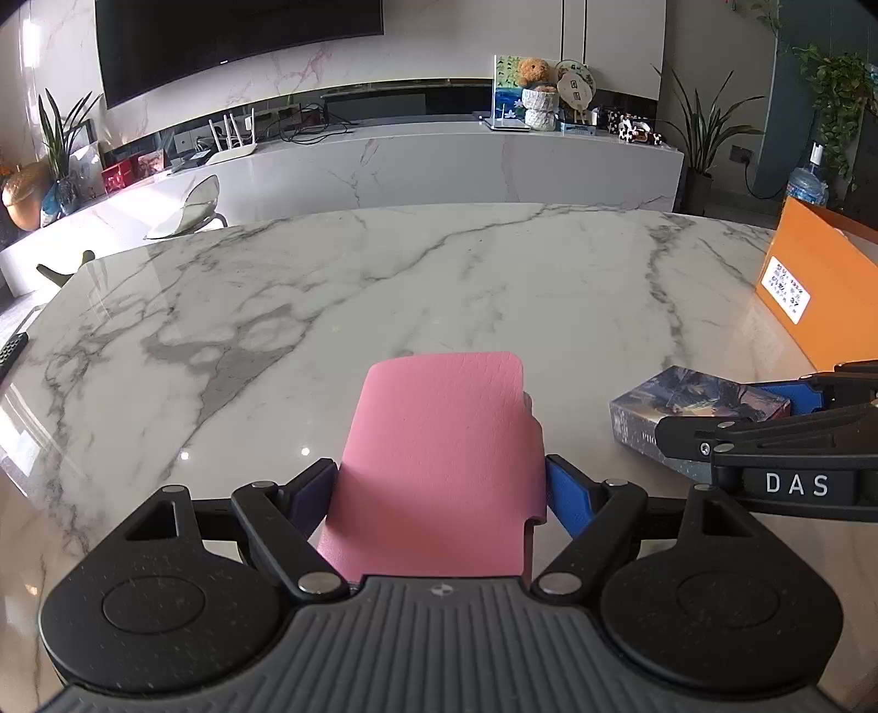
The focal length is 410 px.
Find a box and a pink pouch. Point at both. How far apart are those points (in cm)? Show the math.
Box: pixel (678, 392), depth ≈ 19.1 cm
Pink pouch: pixel (440, 486), depth ≈ 12.9 cm
Offset in the image plane ≈ 12.8 cm
Depth offset = 19.1 - 12.9 = 6.2 cm
Total distance = sqrt(offset in the image plane^2 + depth offset^2) = sqrt(12.8^2 + 6.2^2) = 14.2 cm
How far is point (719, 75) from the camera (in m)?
1.254
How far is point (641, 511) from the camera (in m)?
0.084
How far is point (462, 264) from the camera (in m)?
0.365
